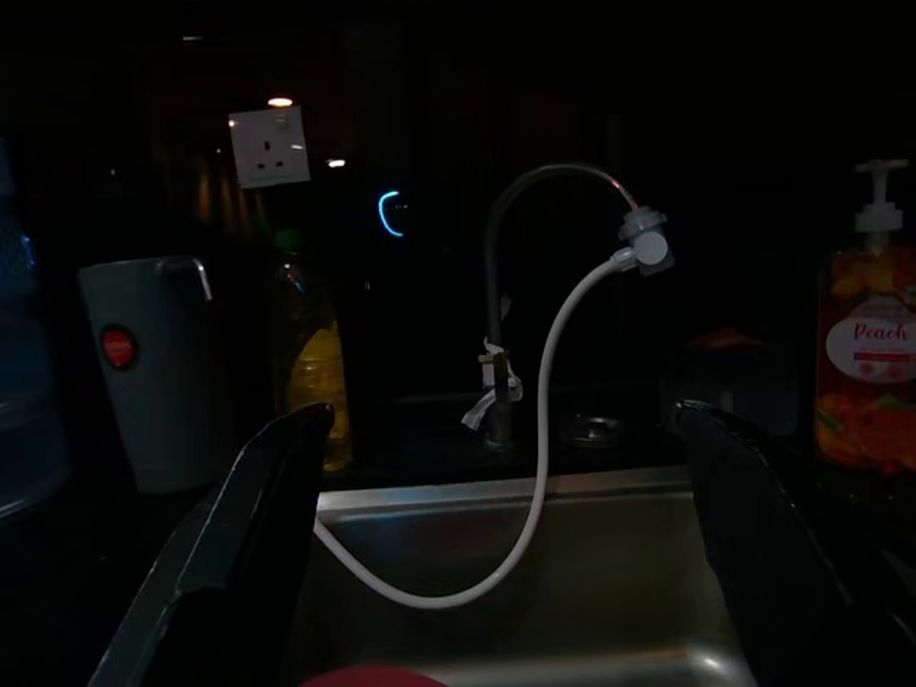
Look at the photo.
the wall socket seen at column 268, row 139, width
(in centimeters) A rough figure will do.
Roughly 8 cm.

